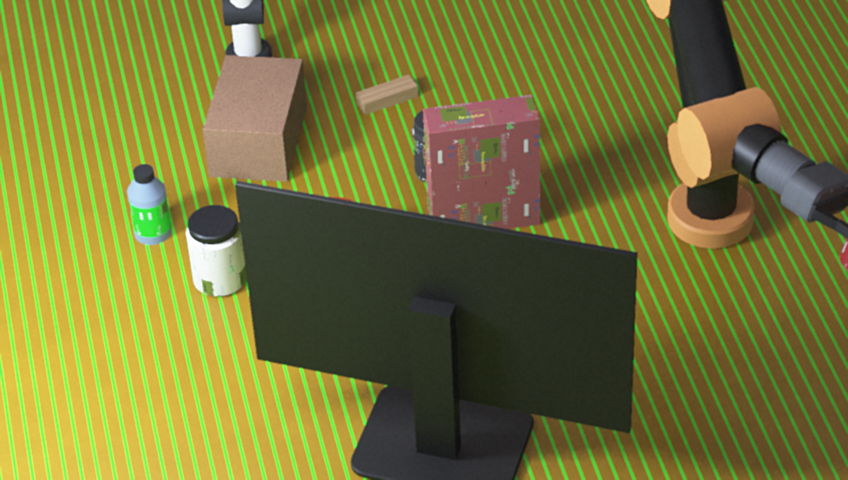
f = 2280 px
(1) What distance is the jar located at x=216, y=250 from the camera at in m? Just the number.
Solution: 3.23
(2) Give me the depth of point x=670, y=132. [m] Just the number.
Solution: 3.28
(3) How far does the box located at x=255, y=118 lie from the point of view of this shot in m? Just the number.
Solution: 3.44
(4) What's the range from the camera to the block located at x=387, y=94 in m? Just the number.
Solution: 3.58
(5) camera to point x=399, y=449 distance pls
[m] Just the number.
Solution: 3.06
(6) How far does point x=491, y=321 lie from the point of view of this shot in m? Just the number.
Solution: 2.88
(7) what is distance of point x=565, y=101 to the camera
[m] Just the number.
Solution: 3.59
